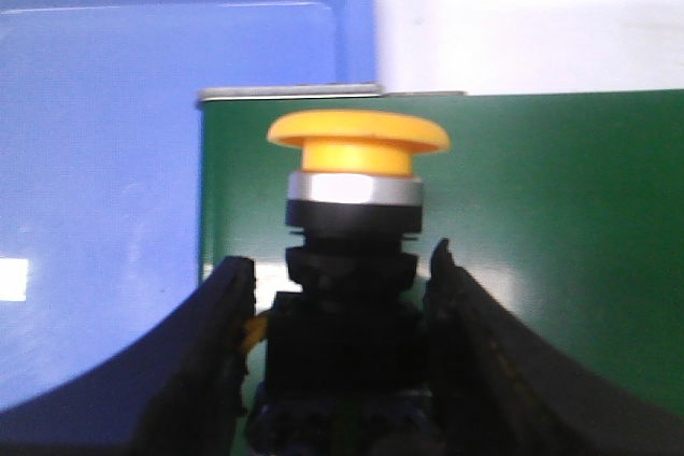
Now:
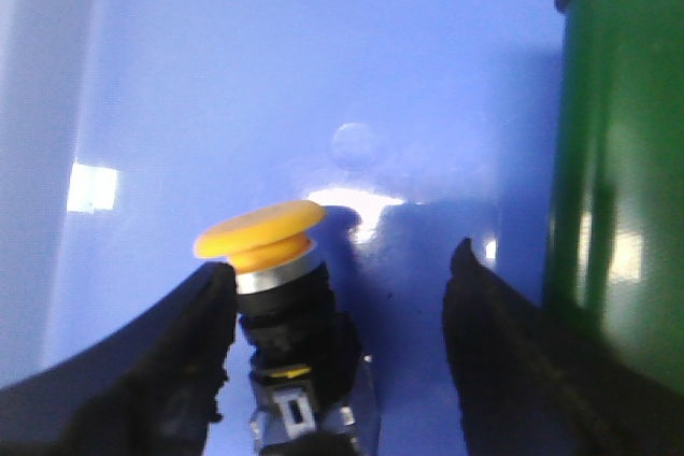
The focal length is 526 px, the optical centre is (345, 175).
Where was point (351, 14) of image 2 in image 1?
[135, 111]
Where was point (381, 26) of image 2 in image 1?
[154, 117]
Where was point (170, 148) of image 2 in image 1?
[14, 207]
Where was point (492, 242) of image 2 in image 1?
hidden
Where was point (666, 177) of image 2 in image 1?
[240, 192]
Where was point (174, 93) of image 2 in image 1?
[18, 169]
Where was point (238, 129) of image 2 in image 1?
[61, 190]
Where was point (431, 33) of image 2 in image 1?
[185, 121]
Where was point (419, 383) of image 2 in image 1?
hidden
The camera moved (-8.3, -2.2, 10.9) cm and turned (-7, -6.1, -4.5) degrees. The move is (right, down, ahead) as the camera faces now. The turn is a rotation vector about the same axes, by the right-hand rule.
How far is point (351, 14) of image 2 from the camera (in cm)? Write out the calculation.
Match in image 1: (135, 111)
Lens distortion: small
Corrected for the turn = (135, 111) rotated by (7, 6.1, 4.5) degrees = (201, 34)
Parallax in x = 201 - 351 = -150 px
Pixels from centre = 201 - 345 = -144 px
Depth = (focal length * move right - pixels from centre * move ahead) / parallax = (526 * (-8.3) - (-144) * 10.9) / (-150) = (-4365.8 - (-1569.6)) / (-150) = -2796.2 / (-150) = 18.6 cm
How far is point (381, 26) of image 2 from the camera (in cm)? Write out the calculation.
Match in image 1: (154, 117)
Lens distortion: small
Corrected for the turn = (154, 117) rotated by (7, 6.1, 4.5) degrees = (219, 41)
Parallax in x = 219 - 381 = -162 px
Pixels from centre = 219 - 345 = -126 px
Depth = (focal length * move right - pixels from centre * move ahead) / parallax = (526 * (-8.3) - (-126) * 10.9) / (-162) = (-4365.8 - (-1373.4)) / (-162) = -2992.4 / (-162) = 18.5 cm
